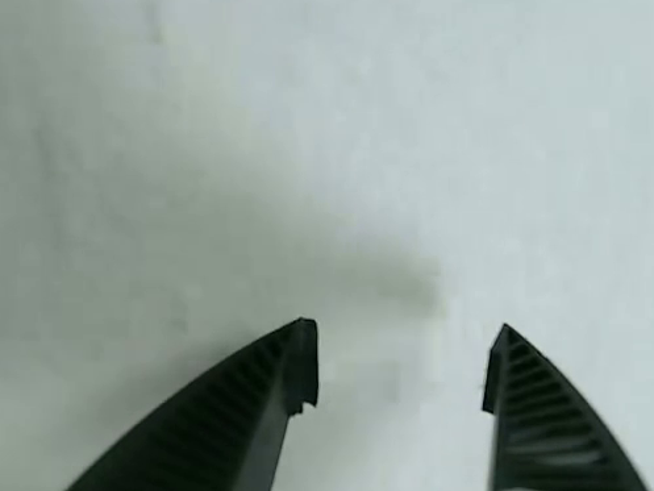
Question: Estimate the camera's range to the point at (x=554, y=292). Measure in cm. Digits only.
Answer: 14.6

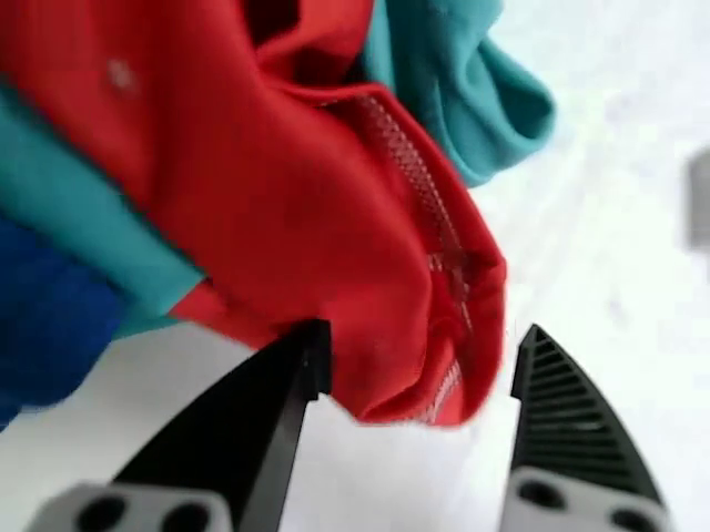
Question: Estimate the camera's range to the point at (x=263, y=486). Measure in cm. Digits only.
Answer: 8.4

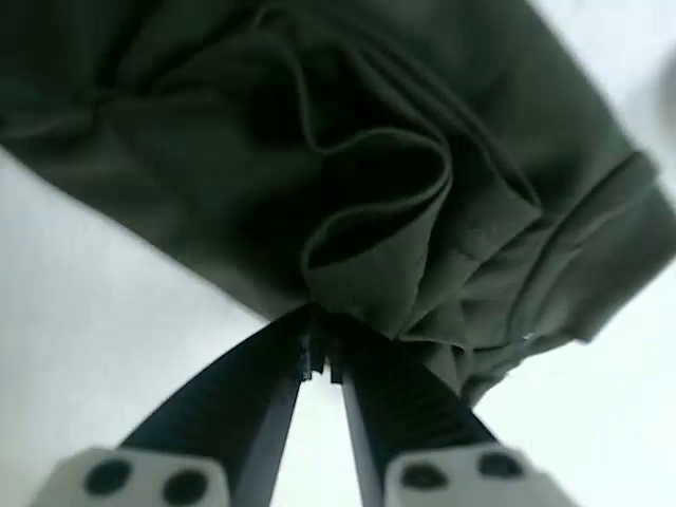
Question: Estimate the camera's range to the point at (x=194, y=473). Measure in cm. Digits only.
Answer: 7.3

